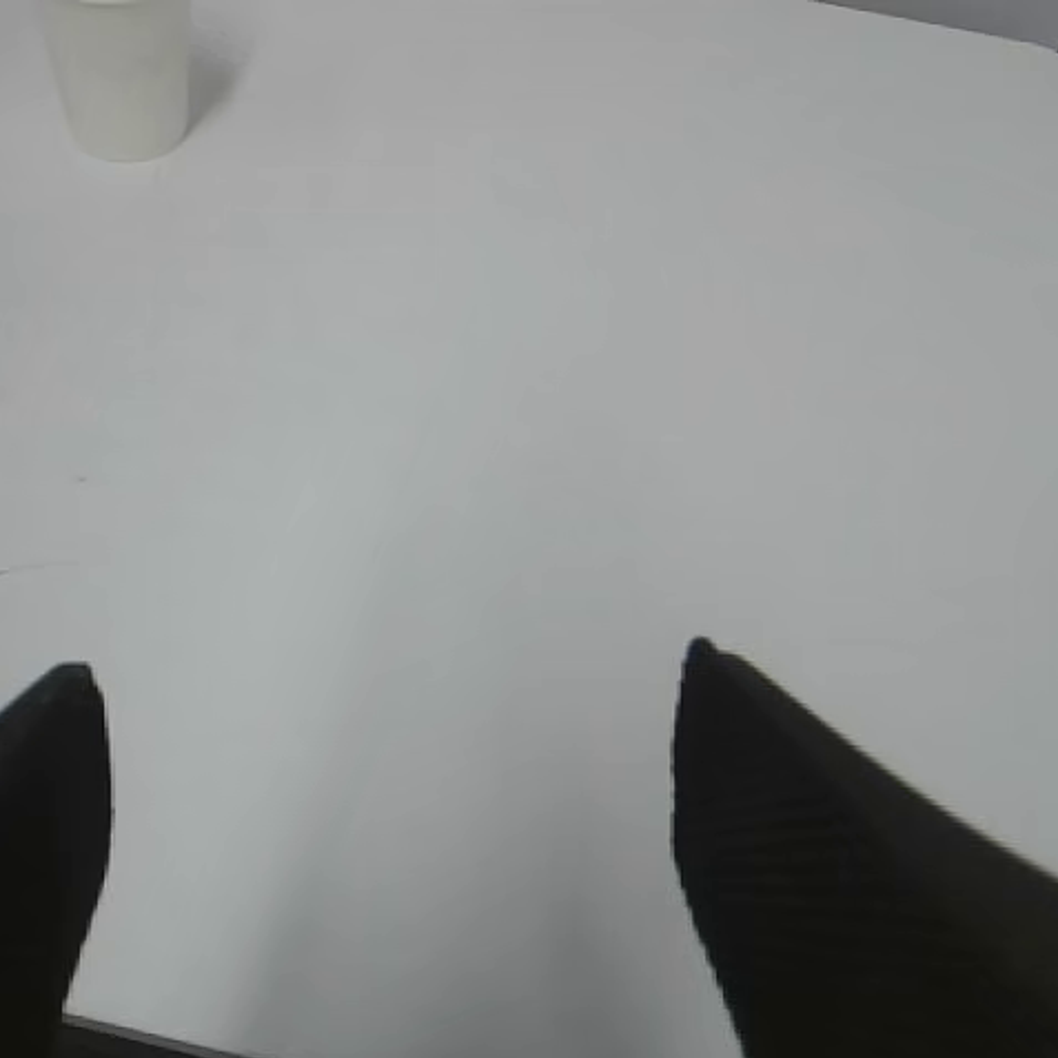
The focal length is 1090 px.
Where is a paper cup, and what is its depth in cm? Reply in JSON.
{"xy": [127, 78], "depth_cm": 46.0}
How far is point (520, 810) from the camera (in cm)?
34.0
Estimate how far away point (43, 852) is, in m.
0.100
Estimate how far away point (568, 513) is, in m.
0.411
